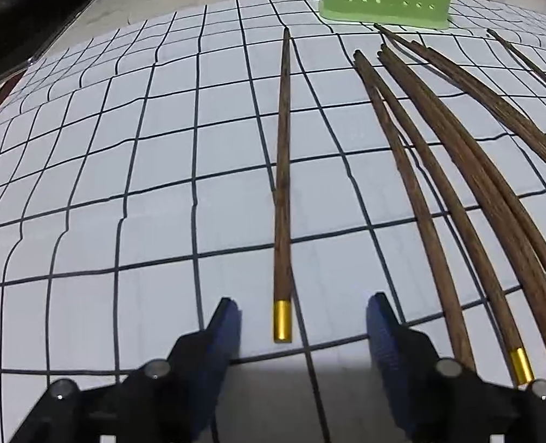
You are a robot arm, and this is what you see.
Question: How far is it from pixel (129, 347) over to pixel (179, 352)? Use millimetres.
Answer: 59 mm

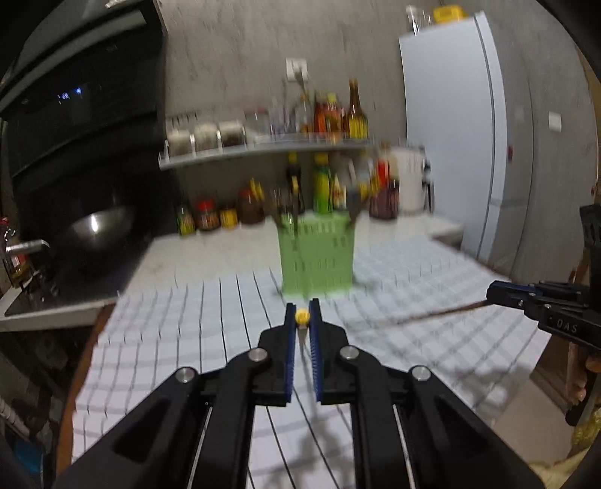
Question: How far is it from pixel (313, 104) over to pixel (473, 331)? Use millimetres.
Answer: 878 mm

